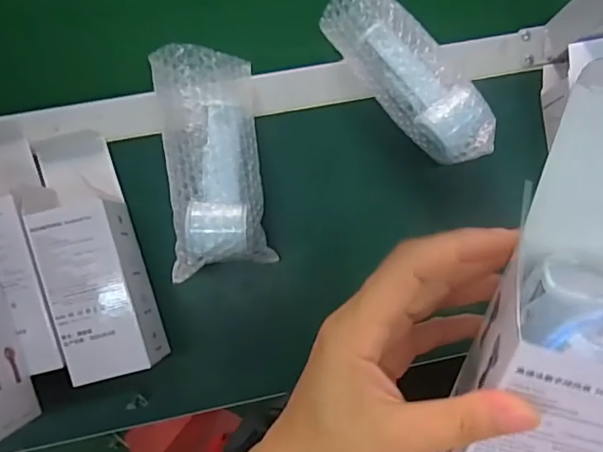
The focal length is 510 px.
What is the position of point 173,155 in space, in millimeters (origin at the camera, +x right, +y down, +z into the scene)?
(-116, -63, 512)

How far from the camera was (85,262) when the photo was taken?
49.9 centimetres

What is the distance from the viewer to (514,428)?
0.591 feet

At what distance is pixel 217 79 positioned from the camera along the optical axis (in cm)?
51.6

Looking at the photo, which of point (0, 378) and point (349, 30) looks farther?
point (349, 30)

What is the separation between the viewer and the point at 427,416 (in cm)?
19.5

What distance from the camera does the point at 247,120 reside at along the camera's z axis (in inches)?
21.20

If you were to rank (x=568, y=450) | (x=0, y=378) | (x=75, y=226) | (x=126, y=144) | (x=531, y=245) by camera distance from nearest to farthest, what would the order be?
(x=568, y=450) < (x=531, y=245) < (x=0, y=378) < (x=75, y=226) < (x=126, y=144)

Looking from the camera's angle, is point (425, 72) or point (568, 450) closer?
point (568, 450)

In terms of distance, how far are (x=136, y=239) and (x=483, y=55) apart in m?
0.421

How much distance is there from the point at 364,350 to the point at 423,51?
1.206ft

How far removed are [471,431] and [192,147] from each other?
1.267 ft

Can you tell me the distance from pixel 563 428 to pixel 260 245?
37.7cm

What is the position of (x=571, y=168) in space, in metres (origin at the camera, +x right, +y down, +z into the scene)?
(0.118, -0.025, 0.215)

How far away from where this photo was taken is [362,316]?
0.682 ft

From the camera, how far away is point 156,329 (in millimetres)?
538

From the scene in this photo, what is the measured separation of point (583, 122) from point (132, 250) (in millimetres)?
446

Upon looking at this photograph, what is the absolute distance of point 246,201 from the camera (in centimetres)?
51.6

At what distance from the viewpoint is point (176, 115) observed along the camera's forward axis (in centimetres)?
50.6

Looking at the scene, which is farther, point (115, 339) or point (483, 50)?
point (483, 50)

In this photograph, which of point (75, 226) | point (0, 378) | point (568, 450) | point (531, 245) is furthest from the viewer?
point (75, 226)

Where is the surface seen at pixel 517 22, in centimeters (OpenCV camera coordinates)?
(25.1, -23.3, 59.4)

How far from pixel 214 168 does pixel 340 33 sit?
0.585 feet
